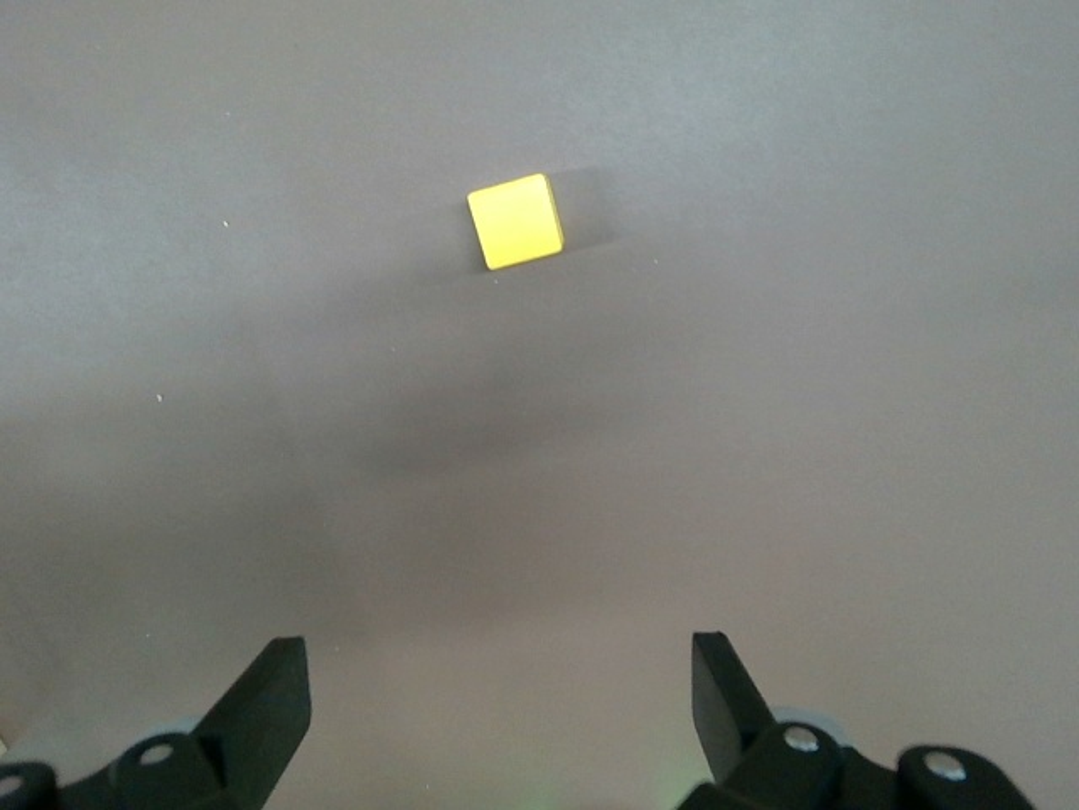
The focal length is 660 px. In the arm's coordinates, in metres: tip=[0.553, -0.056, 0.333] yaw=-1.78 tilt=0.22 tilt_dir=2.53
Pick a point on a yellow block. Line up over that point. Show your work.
Yellow block: pixel (515, 215)
Where the gripper would land: (563, 344)
Gap right in the picture: about -0.029 m
Gap up in the picture: about 0.094 m
Picture right, in the arm's axes = (cos(yaw), sin(yaw)) = (cos(-1.78), sin(-1.78)) = (-0.208, -0.978)
Picture up, in the arm's axes = (-sin(yaw), cos(yaw)) = (0.978, -0.208)
Move = gap right * picture right + gap up * picture up = -0.029 * (-0.208, -0.978) + 0.094 * (0.978, -0.208) = (0.098, 0.009) m
Target = tip + move = (0.553, -0.056) + (0.098, 0.009) = (0.651, -0.047) m
Length of the move = sqrt(0.098^2 + 0.009^2) = 0.098 m
Lined up to begin with (within 0.02 m)? 0.098 >= 0.02, so no
